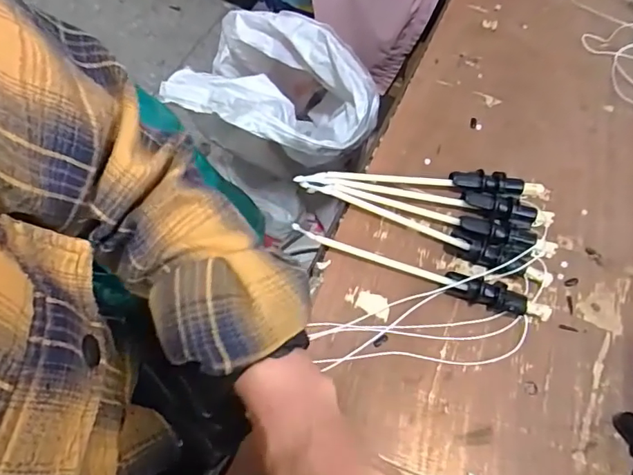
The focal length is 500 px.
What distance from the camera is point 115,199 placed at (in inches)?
10.33

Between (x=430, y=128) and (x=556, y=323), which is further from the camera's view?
(x=430, y=128)

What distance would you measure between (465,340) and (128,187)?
0.931ft

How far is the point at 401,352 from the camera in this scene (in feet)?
1.31

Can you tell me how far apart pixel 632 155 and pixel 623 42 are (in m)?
0.17

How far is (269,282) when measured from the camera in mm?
275

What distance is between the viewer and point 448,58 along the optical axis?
558 mm

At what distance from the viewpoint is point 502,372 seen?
39.8 centimetres

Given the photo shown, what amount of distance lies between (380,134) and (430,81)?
0.10 m

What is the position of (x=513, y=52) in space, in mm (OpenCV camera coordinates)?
(225, -211, 574)

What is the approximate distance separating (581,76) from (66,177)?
0.54m

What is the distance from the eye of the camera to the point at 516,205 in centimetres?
44.9

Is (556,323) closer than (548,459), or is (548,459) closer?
(548,459)

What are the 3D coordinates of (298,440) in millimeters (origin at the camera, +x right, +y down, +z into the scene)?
(-9, 101, 252)

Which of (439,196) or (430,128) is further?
(430,128)

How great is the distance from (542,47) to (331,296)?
1.298ft

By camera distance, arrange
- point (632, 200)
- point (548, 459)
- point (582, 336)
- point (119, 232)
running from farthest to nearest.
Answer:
point (632, 200)
point (582, 336)
point (548, 459)
point (119, 232)

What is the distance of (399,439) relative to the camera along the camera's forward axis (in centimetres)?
36.9

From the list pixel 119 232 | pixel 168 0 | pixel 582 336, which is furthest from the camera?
pixel 168 0

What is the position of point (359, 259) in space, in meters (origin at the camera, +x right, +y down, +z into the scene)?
(0.037, 0.019, 0.433)

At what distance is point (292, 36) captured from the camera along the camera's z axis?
0.70 meters

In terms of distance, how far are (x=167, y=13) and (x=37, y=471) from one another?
63.07 inches

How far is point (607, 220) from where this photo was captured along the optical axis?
47.2 cm
